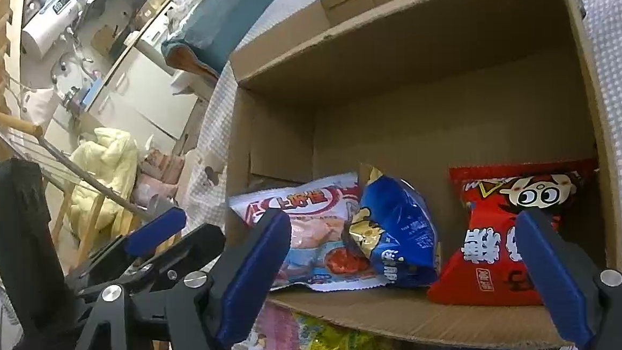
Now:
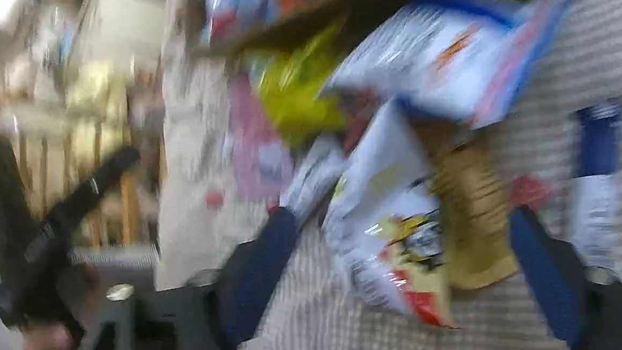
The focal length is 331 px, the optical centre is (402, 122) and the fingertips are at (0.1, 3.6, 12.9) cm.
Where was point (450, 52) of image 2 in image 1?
out of view
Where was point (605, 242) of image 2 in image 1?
out of view
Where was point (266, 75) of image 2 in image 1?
[315, 344]
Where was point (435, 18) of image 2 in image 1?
out of view
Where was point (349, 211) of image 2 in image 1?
out of view
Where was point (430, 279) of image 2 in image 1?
out of view
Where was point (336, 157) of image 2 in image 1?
out of view
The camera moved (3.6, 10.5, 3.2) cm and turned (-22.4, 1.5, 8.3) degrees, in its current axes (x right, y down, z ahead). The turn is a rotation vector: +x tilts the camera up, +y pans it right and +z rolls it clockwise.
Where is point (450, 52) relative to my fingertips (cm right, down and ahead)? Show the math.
Same point in image 1: out of view, so can't triangulate
Depth ≈ 11.7 cm
Right of the camera = (x - centre x) · depth / focal length = (450 - 402) · 11.7 / 331 = 1.7 cm
Down from the camera = (y - centre y) · depth / focal length = (52 - 122) · 11.7 / 331 = -2.5 cm
Offset = (right, down, depth) - fingertips = (1.7, -2.5, 11.7) - (0.1, 3.6, 12.9) = (1.6, -6.1, -1.2) cm
Would the fingertips close on that exact spot? no
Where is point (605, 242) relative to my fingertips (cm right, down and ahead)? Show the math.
Same point in image 1: out of view, so can't triangulate
Depth ≈ 11.7 cm
Right of the camera ≈ 8.8 cm
Down from the camera ≈ 5.2 cm
Offset = (right, down, depth) - fingertips = (8.8, 5.2, 11.7) - (0.1, 3.6, 12.9) = (8.7, 1.6, -1.2) cm
Would the fingertips close on that exact spot? no
